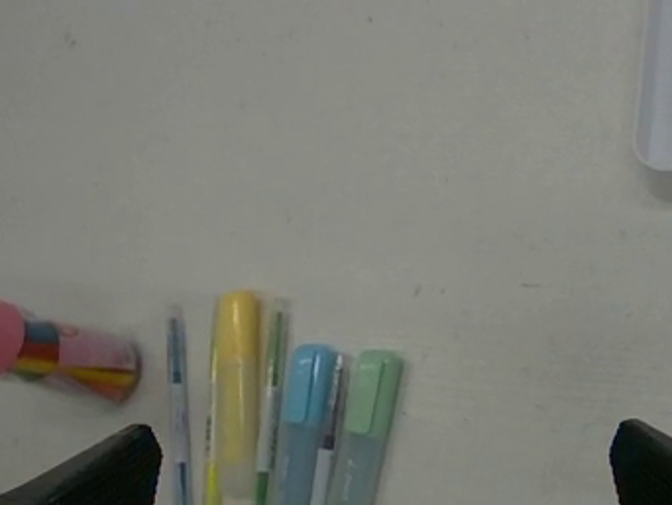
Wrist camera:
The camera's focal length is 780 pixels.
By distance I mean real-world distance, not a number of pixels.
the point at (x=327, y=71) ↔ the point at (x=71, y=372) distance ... 24cm
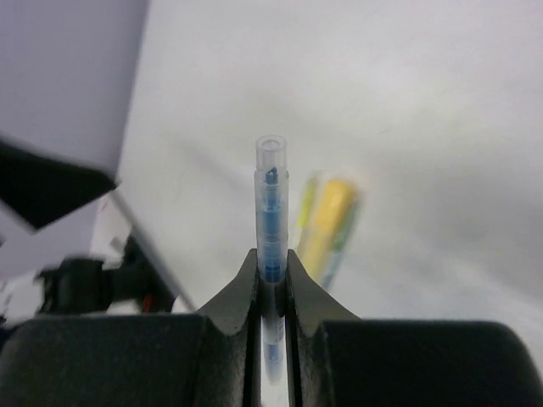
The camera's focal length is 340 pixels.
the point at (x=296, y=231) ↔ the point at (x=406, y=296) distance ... 12cm
